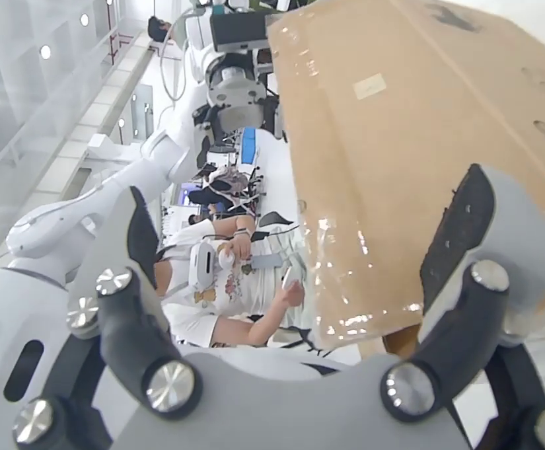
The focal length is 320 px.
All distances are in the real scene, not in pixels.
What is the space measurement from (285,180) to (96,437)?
3.44 m

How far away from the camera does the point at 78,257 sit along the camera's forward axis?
60.4 cm

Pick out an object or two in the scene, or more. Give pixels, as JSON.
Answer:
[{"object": "box", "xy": [420, 113]}]

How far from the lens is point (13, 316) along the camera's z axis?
423mm

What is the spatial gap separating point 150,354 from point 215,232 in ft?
3.99

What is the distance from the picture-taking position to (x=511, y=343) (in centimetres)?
7.6

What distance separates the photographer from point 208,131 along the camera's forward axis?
0.36m

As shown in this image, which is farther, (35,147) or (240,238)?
(35,147)

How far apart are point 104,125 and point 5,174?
1.75 m

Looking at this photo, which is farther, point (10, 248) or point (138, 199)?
point (10, 248)

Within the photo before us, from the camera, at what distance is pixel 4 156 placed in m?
4.46

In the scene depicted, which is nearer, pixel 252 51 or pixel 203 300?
pixel 252 51

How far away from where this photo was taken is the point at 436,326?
73 millimetres

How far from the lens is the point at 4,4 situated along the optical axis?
3778 millimetres

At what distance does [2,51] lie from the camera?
3.98 metres

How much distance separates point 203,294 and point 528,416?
115.8 cm

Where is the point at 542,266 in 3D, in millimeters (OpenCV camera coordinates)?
(66, 11, 71)

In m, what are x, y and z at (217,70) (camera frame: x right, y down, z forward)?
(-0.071, -0.187, 0.368)
